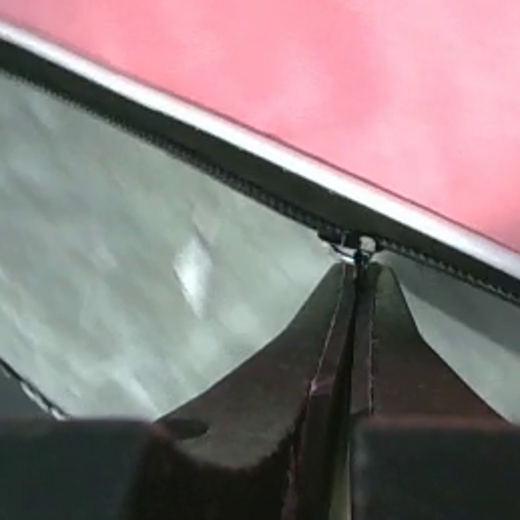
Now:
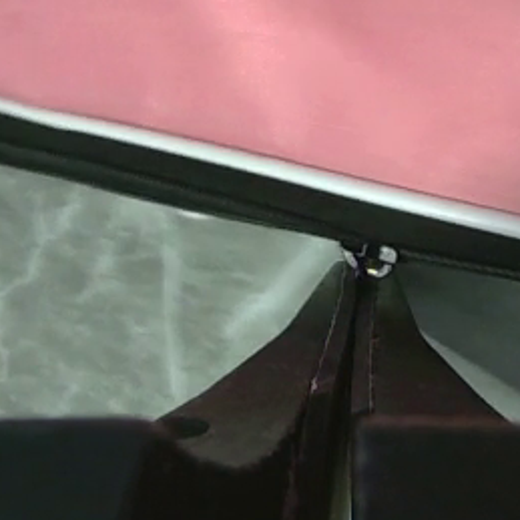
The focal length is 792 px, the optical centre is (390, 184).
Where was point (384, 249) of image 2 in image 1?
moved
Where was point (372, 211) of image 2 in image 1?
moved
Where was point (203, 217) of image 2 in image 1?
out of view
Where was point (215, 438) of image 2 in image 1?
on the gripper
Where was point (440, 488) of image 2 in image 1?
on the gripper
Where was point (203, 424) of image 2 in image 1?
on the gripper
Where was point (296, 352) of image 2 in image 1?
on the gripper
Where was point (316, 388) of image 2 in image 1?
on the gripper
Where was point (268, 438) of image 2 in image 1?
on the gripper
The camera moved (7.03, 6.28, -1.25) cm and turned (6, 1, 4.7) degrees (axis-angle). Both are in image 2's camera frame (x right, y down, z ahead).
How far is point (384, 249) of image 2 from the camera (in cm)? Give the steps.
Same point in image 1: it moved, so can't triangulate
Depth ≈ 13.6 cm
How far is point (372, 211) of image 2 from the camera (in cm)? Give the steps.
Same point in image 1: it moved, so can't triangulate
Depth ≈ 13.6 cm
